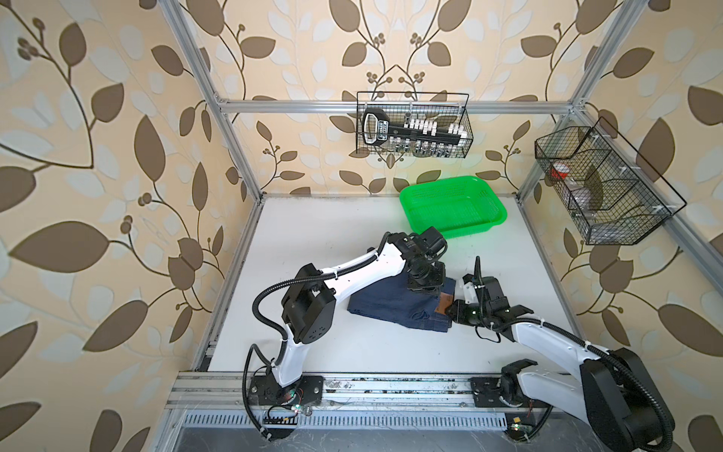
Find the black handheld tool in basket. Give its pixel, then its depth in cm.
(377, 129), 86.7 cm
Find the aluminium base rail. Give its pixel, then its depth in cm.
(205, 401), 74.1 cm
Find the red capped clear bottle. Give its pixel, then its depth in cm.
(560, 171), 82.4 cm
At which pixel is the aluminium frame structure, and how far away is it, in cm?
(684, 231), 58.7 cm
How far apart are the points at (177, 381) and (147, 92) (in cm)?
76.6
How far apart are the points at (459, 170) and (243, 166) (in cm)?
89.5
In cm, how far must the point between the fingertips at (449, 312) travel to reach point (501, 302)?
22.5
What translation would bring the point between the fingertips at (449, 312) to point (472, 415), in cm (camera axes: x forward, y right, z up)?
-17.0, 1.4, -21.3
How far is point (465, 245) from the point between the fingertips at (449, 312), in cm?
28.8
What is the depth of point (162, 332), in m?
0.72
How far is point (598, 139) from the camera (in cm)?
80.7
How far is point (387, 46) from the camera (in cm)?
81.0
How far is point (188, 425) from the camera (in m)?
0.71
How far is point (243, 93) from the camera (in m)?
0.92
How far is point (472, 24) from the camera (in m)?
0.77
